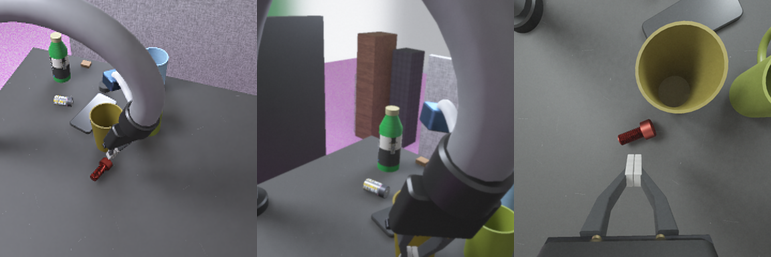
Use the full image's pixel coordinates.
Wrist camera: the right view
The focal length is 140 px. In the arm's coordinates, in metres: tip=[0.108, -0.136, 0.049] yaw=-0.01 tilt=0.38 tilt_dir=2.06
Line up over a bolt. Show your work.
Bolt: pixel (638, 132)
Where the gripper would land: (646, 145)
Error right in the image ≈ -0.009 m
Error up in the image ≈ 0.025 m
Image right, in the arm's axes = (cos(yaw), sin(yaw)) = (cos(-0.01), sin(-0.01)) = (1.000, -0.010)
Image up, in the arm's axes = (-sin(yaw), cos(yaw)) = (0.010, 1.000)
Move = error right × image right + error up × image up = -0.009 × (1.000, -0.010) + 0.025 × (0.010, 1.000) = (-0.009, 0.025) m
New position = tip + move = (0.108, -0.136) + (-0.009, 0.025) = (0.099, -0.111) m
Distance to move = √((-0.009)² + 0.025²) = 0.027 m
Lined up before the move (within 0.02 m)? 0.027 ≥ 0.02, so no
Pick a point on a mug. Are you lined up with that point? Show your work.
Mug: pixel (753, 85)
Where the gripper would land: (646, 145)
Error right in the image ≈ 0.131 m
Error up in the image ≈ 0.083 m
Image right, in the arm's axes = (cos(yaw), sin(yaw)) = (cos(-0.01), sin(-0.01)) = (1.000, -0.010)
Image up, in the arm's axes = (-sin(yaw), cos(yaw)) = (0.010, 1.000)
Move = error right × image right + error up × image up = 0.131 × (1.000, -0.010) + 0.083 × (0.010, 1.000) = (0.132, 0.082) m
New position = tip + move = (0.108, -0.136) + (0.132, 0.082) = (0.240, -0.054) m
Distance to move = √(0.132² + 0.082²) = 0.155 m
Lined up (within 0.02 m)? 0.155 ≥ 0.02, so no
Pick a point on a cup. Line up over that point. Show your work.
Cup: pixel (681, 67)
Where the gripper would land: (646, 145)
Error right in the image ≈ 0.055 m
Error up in the image ≈ 0.120 m
Image right, in the arm's axes = (cos(yaw), sin(yaw)) = (cos(-0.01), sin(-0.01)) = (1.000, -0.010)
Image up, in the arm's axes = (-sin(yaw), cos(yaw)) = (0.010, 1.000)
Move = error right × image right + error up × image up = 0.055 × (1.000, -0.010) + 0.120 × (0.010, 1.000) = (0.056, 0.119) m
New position = tip + move = (0.108, -0.136) + (0.056, 0.119) = (0.164, -0.017) m
Distance to move = √(0.056² + 0.119²) = 0.132 m
Lined up before the move (within 0.02 m)? 0.132 ≥ 0.02, so no
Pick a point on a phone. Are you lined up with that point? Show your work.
Phone: pixel (696, 13)
Where the gripper would land: (646, 145)
Error right in the image ≈ 0.079 m
Error up in the image ≈ 0.209 m
Image right, in the arm's axes = (cos(yaw), sin(yaw)) = (cos(-0.01), sin(-0.01)) = (1.000, -0.010)
Image up, in the arm's axes = (-sin(yaw), cos(yaw)) = (0.010, 1.000)
Move = error right × image right + error up × image up = 0.079 × (1.000, -0.010) + 0.209 × (0.010, 1.000) = (0.081, 0.208) m
New position = tip + move = (0.108, -0.136) + (0.081, 0.208) = (0.189, 0.072) m
Distance to move = √(0.081² + 0.208²) = 0.223 m
Lined up (within 0.02 m)? 0.223 ≥ 0.02, so no
